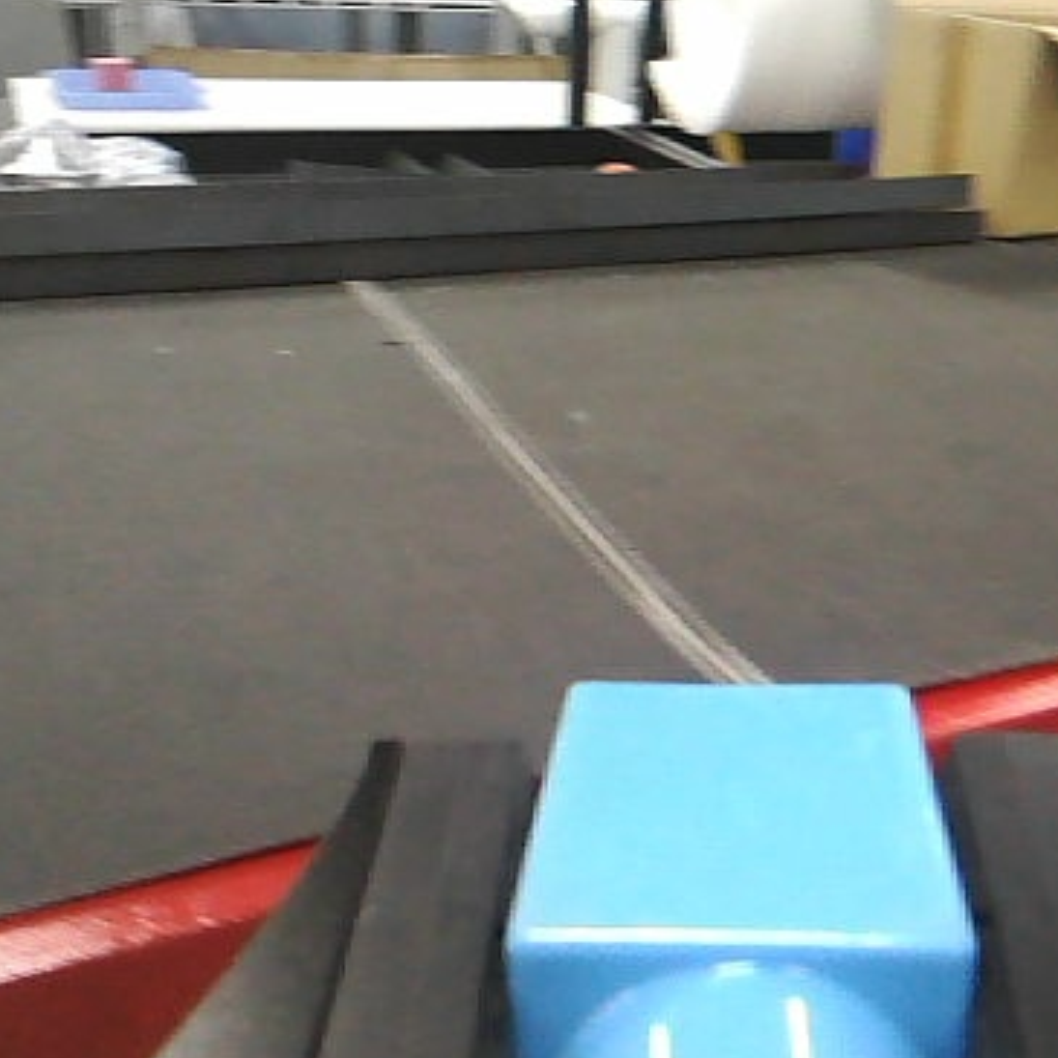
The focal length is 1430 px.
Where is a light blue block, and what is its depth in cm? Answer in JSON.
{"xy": [740, 943], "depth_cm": 8.9}
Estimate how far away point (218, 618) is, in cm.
75.7
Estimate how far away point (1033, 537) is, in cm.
91.7
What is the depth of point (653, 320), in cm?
134.4
